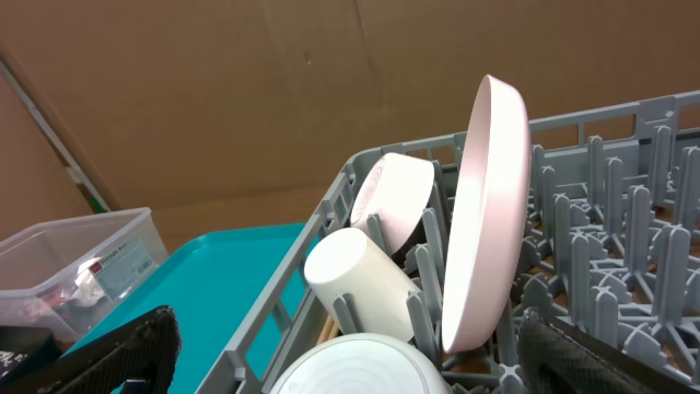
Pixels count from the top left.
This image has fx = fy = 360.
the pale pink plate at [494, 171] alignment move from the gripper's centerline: right 6.8 cm, up 1.3 cm
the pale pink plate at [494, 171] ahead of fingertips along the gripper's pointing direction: 8.3 cm
